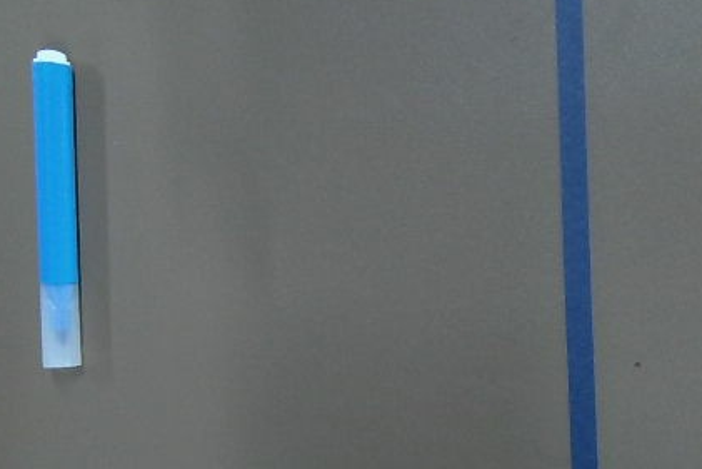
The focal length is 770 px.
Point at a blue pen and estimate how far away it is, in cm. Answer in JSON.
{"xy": [52, 70], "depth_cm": 32.2}
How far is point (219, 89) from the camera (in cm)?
32.2
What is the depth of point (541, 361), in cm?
30.0
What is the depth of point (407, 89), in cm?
30.8
